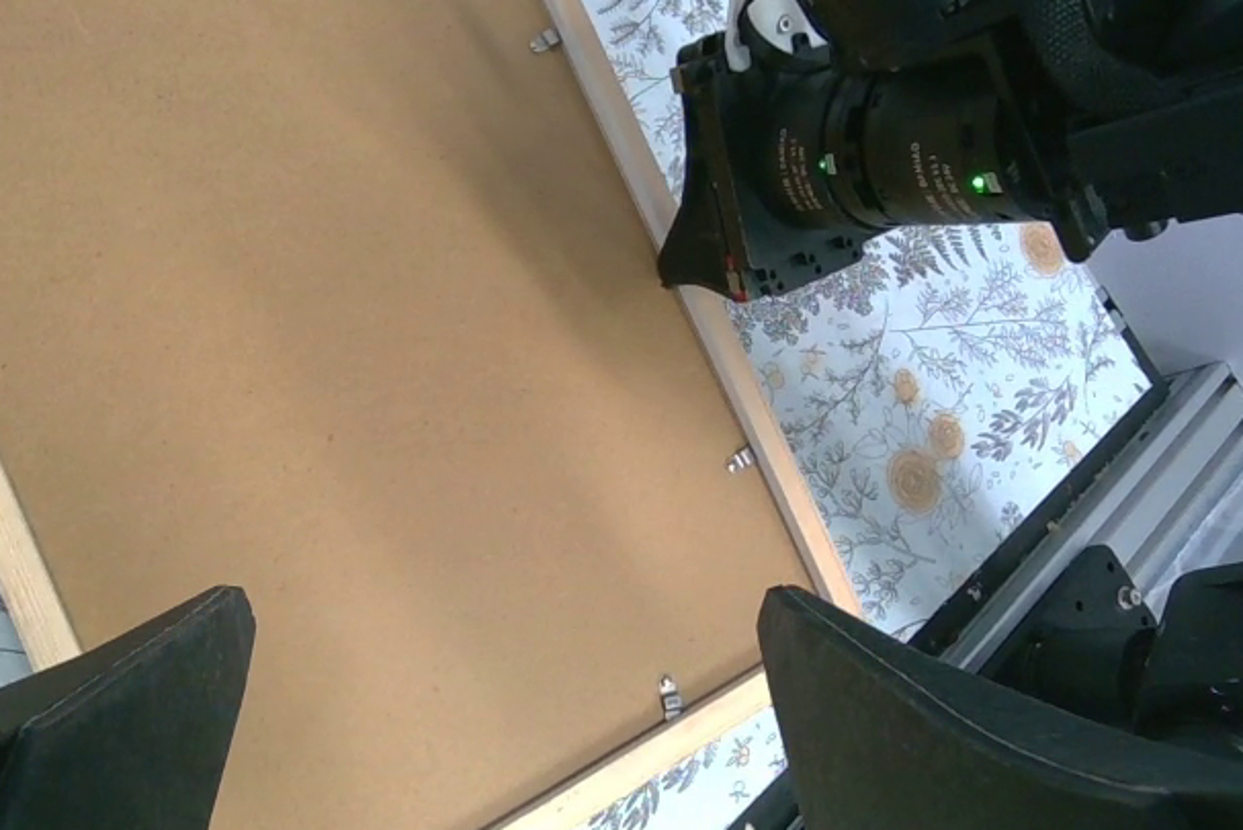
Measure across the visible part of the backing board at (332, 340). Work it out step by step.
Real size ≈ 31.5 cm
Opposite edges: (13, 480), (630, 210)
Size in the image = √((630 - 13)² + (480 - 210)²) = 673 px
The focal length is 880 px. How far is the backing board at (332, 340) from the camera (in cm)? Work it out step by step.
Depth = focal length × real size / size in the image = 880 × 31.5 / 673 = 41.2 cm
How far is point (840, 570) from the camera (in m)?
0.462
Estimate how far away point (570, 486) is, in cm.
41.9
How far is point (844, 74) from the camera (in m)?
0.293
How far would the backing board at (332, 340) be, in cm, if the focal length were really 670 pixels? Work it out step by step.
Depth = focal length × real size / size in the image = 670 × 31.5 / 673 = 31.4 cm
